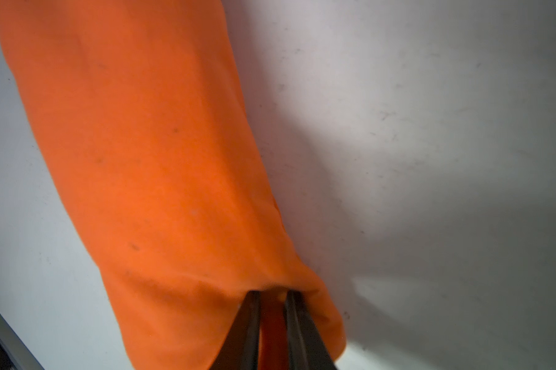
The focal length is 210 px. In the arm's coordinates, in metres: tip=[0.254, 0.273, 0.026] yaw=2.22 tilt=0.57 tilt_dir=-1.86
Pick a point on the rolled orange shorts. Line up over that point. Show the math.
Rolled orange shorts: pixel (154, 160)
Going straight down, the gripper lands at: (271, 301)
Error right in the picture ~ -0.038 m
Error up in the picture ~ 0.059 m
Picture right, in the arm's axes = (cos(yaw), sin(yaw)) = (cos(2.22), sin(2.22)) = (-0.605, 0.797)
Picture up, in the arm's axes = (-sin(yaw), cos(yaw)) = (-0.797, -0.605)
Move = error right * picture right + error up * picture up = -0.038 * (-0.605, 0.797) + 0.059 * (-0.797, -0.605) = (-0.024, -0.066) m
New position = tip + move = (0.254, 0.273) + (-0.024, -0.066) = (0.230, 0.207) m
Distance to move = sqrt((-0.024)**2 + (-0.066)**2) = 0.070 m
Lined up to begin with (within 0.02 m)? 0.070 >= 0.02, so no
